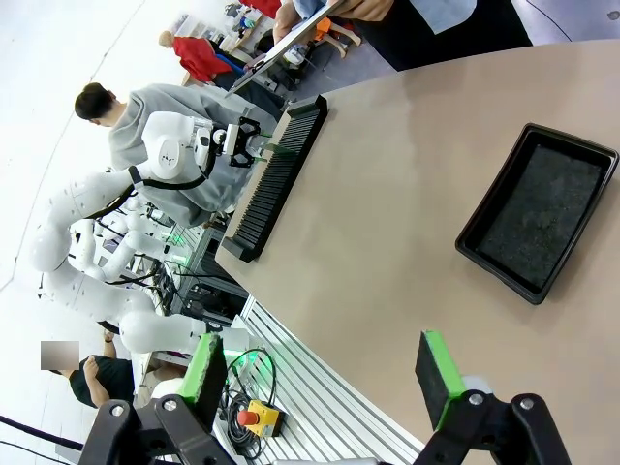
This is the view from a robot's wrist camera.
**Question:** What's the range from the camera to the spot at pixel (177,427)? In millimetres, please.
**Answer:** Around 87 millimetres

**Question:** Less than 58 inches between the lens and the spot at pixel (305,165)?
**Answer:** Yep

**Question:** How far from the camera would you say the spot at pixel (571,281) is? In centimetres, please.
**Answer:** Around 28.5 centimetres

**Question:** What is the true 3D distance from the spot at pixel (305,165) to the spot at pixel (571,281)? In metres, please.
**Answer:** Around 0.691 metres

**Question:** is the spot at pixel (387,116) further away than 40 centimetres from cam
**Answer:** Yep

